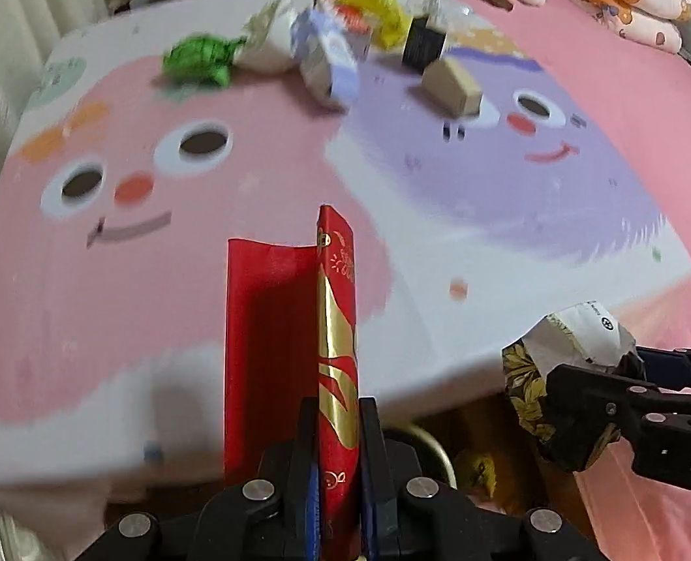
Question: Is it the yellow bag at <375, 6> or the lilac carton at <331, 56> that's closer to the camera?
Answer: That's the lilac carton.

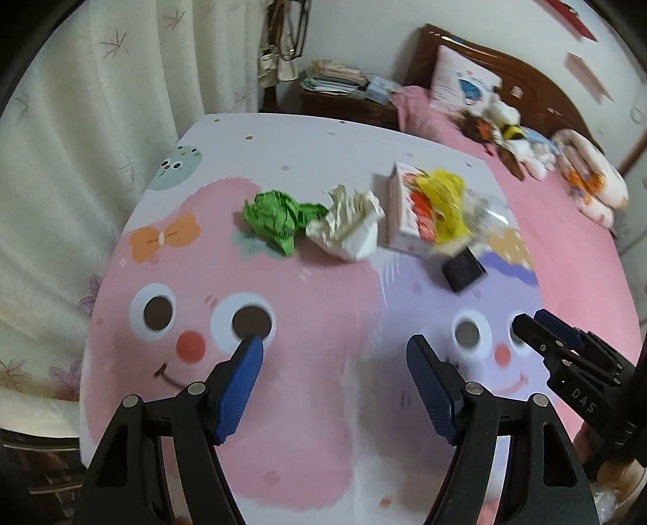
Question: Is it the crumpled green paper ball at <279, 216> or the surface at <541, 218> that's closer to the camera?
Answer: That's the crumpled green paper ball at <279, 216>.

